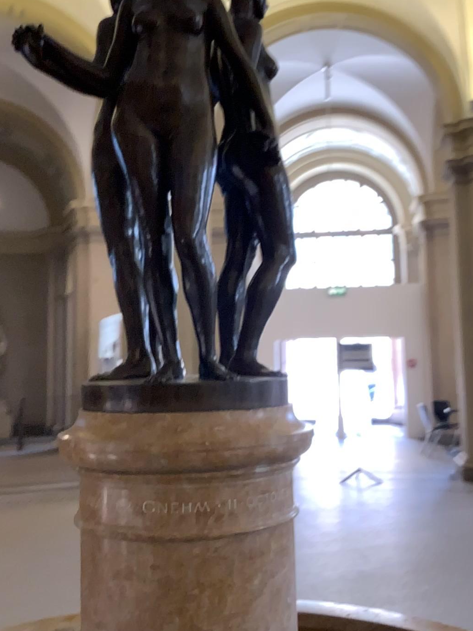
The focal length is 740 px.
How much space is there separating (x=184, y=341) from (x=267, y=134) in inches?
18.4

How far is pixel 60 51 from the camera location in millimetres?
1533

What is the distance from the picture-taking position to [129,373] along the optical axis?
1.53 meters

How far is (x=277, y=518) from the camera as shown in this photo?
148 centimetres

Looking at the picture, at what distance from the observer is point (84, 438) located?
4.67 ft

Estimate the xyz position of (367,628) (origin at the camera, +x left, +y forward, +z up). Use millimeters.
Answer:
(-400, 2287, -955)

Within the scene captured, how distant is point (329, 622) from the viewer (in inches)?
92.1

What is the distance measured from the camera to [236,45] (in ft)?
5.10

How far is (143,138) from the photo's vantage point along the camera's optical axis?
1.45 m

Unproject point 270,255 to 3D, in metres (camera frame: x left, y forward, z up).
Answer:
(-0.08, 1.63, 0.13)

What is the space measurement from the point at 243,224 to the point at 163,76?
40cm

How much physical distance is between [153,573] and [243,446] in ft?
0.93

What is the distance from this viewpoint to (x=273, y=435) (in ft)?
4.65

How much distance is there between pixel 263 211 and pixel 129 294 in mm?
345

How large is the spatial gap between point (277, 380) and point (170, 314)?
26 centimetres

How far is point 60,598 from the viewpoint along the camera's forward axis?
3047mm

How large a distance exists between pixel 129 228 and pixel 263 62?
1.54ft

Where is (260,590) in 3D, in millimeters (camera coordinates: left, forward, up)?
(-46, 1432, -523)
